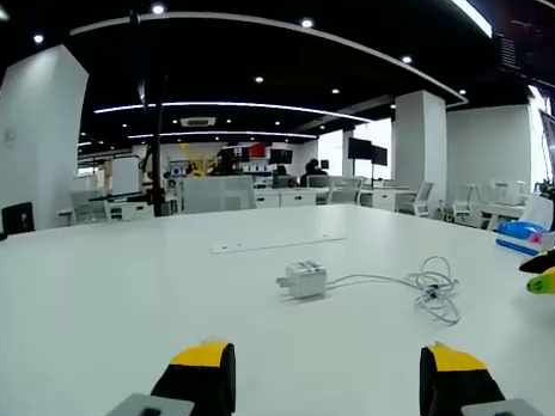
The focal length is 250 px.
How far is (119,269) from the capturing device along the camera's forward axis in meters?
0.380

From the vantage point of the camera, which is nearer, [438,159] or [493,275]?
[493,275]

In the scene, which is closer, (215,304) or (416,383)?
(416,383)

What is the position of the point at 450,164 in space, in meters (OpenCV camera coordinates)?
(3.607, -1.010, 4.404)

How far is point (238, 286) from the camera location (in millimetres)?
325

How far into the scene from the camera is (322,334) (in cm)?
20.7

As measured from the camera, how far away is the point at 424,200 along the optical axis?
3377mm

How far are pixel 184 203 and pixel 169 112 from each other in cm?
462.8

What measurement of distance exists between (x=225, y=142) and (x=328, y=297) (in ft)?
19.750

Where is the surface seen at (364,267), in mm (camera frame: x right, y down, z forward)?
(135, 93, 373)

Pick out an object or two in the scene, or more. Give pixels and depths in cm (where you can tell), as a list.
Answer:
- loosely coiled white cable [435, 287]
- thin white strip [281, 245]: 52.3 cm
- small white charger adapter [305, 281]: 27.4 cm
- white table [75, 303]

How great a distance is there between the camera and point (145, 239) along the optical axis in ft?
2.006

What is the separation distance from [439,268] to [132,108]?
561.0cm

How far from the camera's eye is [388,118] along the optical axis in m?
5.312

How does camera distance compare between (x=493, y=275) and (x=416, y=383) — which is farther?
(x=493, y=275)

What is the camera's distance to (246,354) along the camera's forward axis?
0.183 m

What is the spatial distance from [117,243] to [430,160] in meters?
4.499

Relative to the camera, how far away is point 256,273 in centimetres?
37.3
